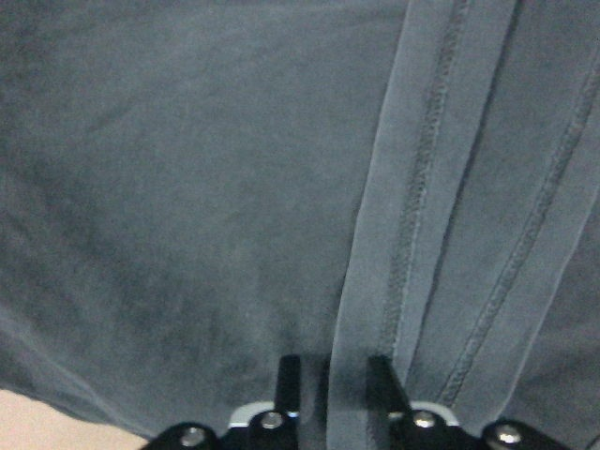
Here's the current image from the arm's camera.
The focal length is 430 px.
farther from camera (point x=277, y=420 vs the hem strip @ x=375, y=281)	The hem strip @ x=375, y=281.
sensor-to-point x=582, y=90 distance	163 millimetres.
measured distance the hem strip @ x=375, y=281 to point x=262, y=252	45 millimetres.
